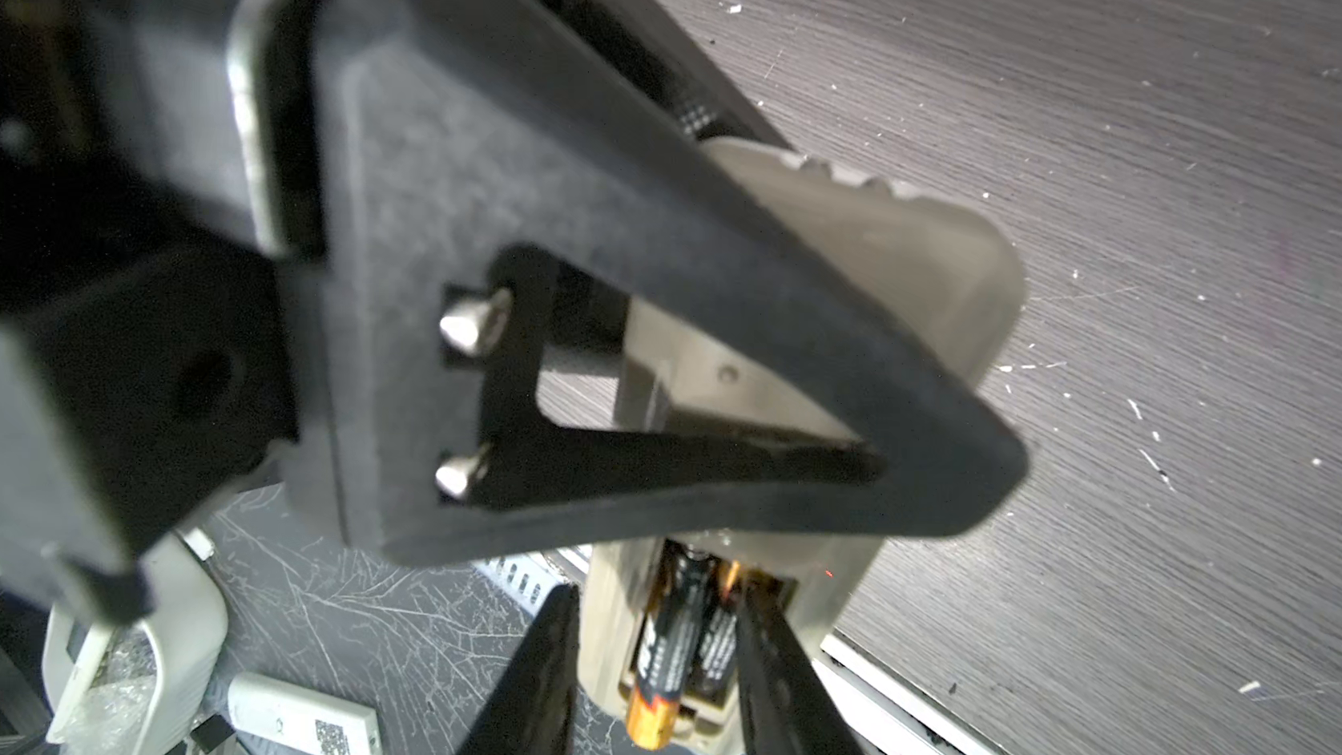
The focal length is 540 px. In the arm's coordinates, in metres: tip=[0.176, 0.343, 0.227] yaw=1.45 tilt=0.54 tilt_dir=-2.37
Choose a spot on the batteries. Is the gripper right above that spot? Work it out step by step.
Batteries: at (677, 641)
Where the gripper would land: (669, 593)
Offset right in the image ≈ 0.002 m
Offset up in the image ≈ -0.009 m
Image right, in the arm's axes = (cos(yaw), sin(yaw)) = (cos(1.45), sin(1.45)) = (0.121, 0.993)
Image up, in the arm's axes = (-sin(yaw), cos(yaw)) = (-0.993, 0.121)
Move = offset right × image right + offset up × image up = 0.002 × (0.121, 0.993) + (-0.009) × (-0.993, 0.121) = (0.009, 0.001) m
Goal = tip + move = (0.176, 0.343) + (0.009, 0.001) = (0.185, 0.344) m
Distance to move = √(0.009² + 0.001²) = 0.009 m
Lined up (within 0.02 m)? 0.009 < 0.02, so yes
